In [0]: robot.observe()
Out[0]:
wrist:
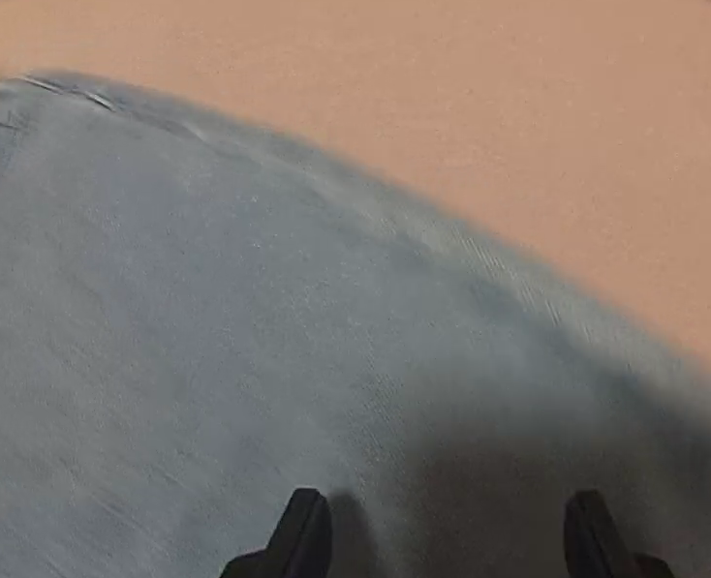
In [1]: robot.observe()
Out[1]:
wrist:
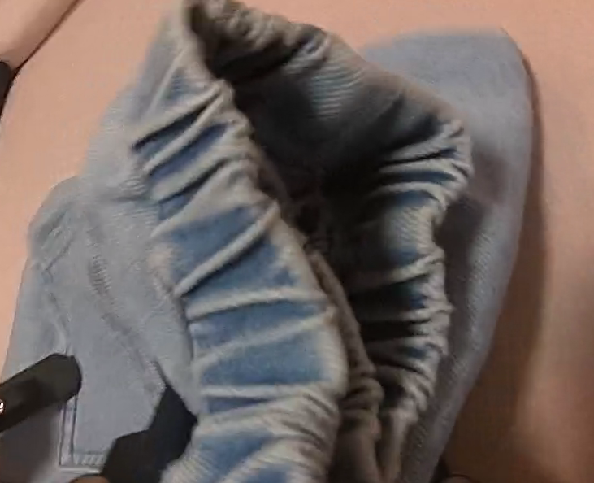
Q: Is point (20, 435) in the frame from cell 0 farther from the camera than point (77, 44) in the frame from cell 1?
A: No.
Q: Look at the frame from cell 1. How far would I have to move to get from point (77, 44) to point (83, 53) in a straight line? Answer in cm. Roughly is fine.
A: About 4 centimetres.
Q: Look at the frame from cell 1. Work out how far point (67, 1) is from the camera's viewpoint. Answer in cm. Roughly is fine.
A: About 51 centimetres.
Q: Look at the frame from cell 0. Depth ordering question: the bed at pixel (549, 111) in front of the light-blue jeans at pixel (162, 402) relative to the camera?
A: No.
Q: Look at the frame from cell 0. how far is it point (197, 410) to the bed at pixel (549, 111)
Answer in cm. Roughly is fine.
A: About 14 centimetres.
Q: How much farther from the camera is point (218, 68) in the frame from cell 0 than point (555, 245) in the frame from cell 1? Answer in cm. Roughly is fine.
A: 11 centimetres.
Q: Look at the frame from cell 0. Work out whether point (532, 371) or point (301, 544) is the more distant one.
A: Point (532, 371).
